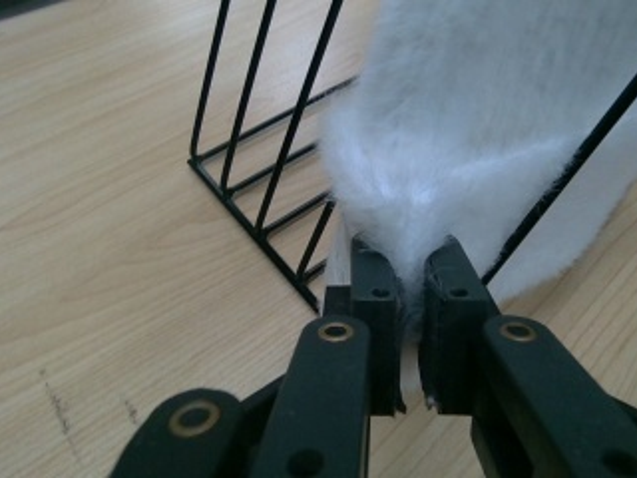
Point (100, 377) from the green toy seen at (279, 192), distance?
green toy not visible

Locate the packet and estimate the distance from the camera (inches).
no packet in this image

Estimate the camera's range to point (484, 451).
2.8 in

